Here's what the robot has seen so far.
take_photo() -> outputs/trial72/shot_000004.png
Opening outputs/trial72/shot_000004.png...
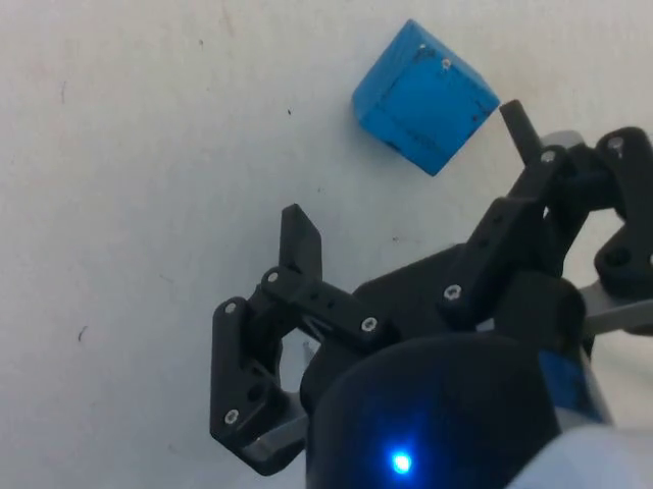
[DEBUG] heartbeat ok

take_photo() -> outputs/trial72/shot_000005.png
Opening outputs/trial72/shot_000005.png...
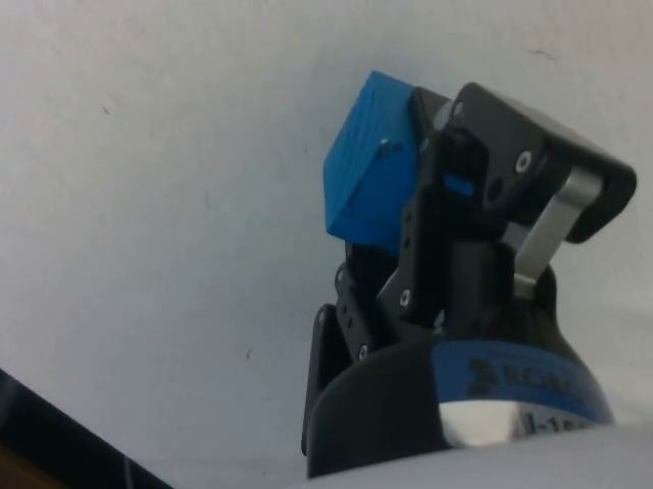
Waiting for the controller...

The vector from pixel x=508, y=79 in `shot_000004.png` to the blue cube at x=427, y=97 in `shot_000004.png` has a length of 74 millimeters.
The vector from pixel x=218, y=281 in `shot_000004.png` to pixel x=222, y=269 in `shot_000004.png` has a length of 10 millimeters.
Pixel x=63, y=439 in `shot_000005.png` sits 667 millimeters from the camera.
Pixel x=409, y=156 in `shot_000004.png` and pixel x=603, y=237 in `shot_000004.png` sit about 163 millimeters from each other.
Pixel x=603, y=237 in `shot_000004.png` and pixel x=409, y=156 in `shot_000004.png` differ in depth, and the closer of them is pixel x=409, y=156 in `shot_000004.png`.
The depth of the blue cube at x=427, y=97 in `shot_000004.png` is 295 millimeters.
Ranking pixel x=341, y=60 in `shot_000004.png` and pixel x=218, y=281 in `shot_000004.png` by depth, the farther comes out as pixel x=218, y=281 in `shot_000004.png`.
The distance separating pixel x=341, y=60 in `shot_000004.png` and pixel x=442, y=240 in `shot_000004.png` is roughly 132 millimeters.
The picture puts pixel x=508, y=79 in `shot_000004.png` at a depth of 342 millimeters.
